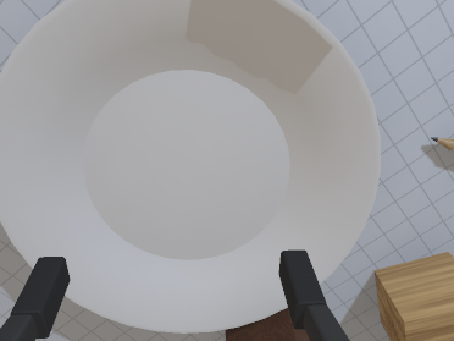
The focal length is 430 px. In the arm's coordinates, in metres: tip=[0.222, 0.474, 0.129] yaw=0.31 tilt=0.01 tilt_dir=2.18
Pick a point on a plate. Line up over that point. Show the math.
Plate: at (181, 148)
Where the gripper would land: (181, 170)
Error right in the picture ≈ 0.000 m
Error up in the picture ≈ 0.013 m
Picture right, in the arm's axes = (cos(yaw), sin(yaw)) = (cos(0.31), sin(0.31)) = (0.952, 0.305)
Picture up, in the arm's axes = (-sin(yaw), cos(yaw)) = (-0.305, 0.952)
Move = error right × picture right + error up × picture up = 0.000 × (0.952, 0.305) + 0.013 × (-0.305, 0.952) = (-0.004, 0.012) m
New position = tip + move = (0.222, 0.474) + (-0.004, 0.012) = (0.218, 0.486) m
Length of the move = √((-0.004)² + 0.012²) = 0.013 m
Already lined up (within 0.02 m)? 0.013 < 0.02, so yes
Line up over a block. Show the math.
Block: at (433, 313)
Where the gripper would land: (181, 170)
Error right in the picture ≈ 0.144 m
Error up in the picture ≈ -0.074 m
Picture right, in the arm's axes = (cos(yaw), sin(yaw)) = (cos(0.31), sin(0.31)) = (0.952, 0.305)
Picture up, in the arm's axes = (-sin(yaw), cos(yaw)) = (-0.305, 0.952)
Move = error right × picture right + error up × picture up = 0.144 × (0.952, 0.305) + (-0.074) × (-0.305, 0.952) = (0.160, -0.027) m
New position = tip + move = (0.222, 0.474) + (0.160, -0.027) = (0.382, 0.447) m
Length of the move = √(0.160² + (-0.027)²) = 0.162 m
Already lined up (within 0.02 m)? 0.162 ≥ 0.02, so no
